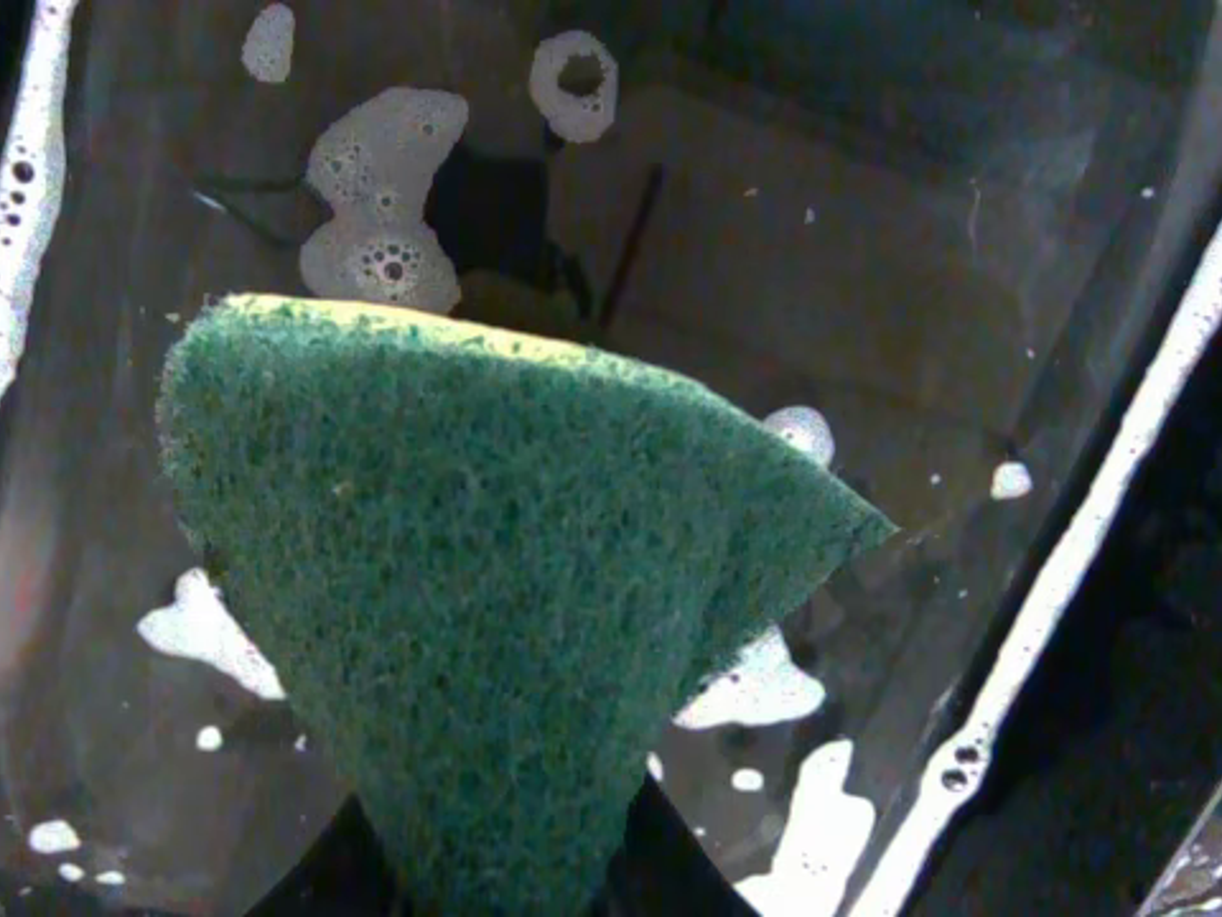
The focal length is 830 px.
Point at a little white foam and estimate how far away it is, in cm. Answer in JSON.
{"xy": [189, 627], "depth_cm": 13.0}
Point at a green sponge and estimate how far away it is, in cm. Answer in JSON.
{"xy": [507, 531], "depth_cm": 6.6}
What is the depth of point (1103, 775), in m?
0.128
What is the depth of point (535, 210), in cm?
12.0
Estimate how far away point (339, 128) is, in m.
0.115
